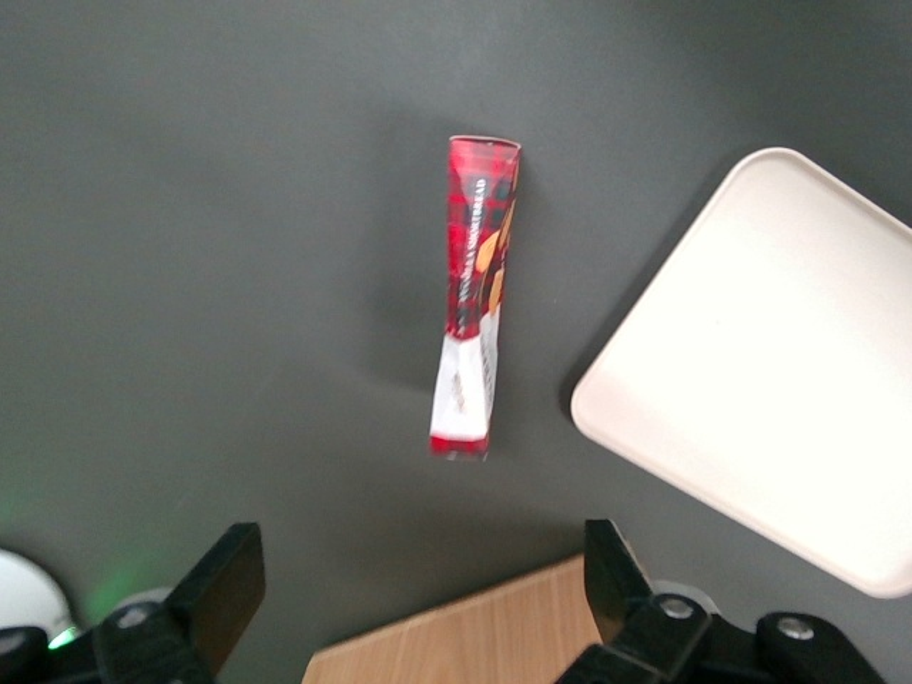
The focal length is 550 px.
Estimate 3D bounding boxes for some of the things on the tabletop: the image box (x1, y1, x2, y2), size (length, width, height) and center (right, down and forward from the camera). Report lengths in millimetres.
red shortbread packet: [430, 135, 520, 459]; [208, 40, 112]; [13, -34, 395] mm

